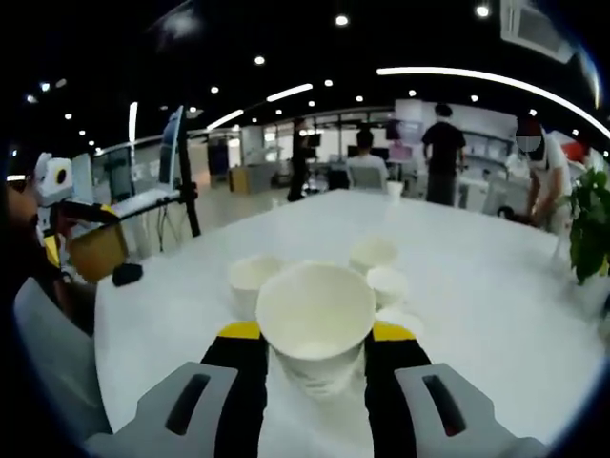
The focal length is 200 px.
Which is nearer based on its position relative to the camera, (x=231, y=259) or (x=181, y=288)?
(x=181, y=288)

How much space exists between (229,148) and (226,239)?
6.52 metres

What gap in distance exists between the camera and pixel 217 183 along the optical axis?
626.9 cm

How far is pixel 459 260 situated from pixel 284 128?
656.8cm

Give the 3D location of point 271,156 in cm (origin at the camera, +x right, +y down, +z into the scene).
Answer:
(-134.6, -238.5, 613.6)

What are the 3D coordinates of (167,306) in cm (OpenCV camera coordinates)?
(-24.1, 12.6, 25.4)

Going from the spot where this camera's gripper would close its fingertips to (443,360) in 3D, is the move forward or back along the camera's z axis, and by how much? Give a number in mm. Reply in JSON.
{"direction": "forward", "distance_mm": 34}

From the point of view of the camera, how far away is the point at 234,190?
5.82 metres

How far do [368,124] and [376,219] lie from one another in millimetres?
6037

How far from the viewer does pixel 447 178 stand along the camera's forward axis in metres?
1.98

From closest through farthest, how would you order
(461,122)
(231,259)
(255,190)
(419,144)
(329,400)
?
(329,400) < (231,259) < (419,144) < (461,122) < (255,190)

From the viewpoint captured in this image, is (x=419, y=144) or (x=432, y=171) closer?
(x=432, y=171)

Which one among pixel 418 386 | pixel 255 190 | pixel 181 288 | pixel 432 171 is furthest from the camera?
pixel 255 190

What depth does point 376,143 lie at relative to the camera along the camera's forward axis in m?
5.57

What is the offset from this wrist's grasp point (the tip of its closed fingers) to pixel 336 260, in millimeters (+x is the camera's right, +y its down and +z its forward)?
(36, 4, 271)

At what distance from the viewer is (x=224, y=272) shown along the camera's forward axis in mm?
364

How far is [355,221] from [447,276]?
0.35 metres

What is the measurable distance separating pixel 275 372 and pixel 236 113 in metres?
6.86

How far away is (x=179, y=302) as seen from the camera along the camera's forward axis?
269 mm

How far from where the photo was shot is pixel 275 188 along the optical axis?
6098 mm

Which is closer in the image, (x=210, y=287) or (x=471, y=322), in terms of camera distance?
(x=471, y=322)

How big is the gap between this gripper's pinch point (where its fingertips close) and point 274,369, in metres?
0.12

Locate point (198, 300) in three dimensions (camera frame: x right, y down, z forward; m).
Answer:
(-0.188, 0.114, 0.282)

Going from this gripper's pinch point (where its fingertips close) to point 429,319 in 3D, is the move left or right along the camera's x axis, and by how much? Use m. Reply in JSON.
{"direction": "right", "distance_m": 0.151}

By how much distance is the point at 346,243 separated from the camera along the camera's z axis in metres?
0.48

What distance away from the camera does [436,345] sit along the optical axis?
185mm

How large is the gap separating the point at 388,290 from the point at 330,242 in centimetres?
30.2
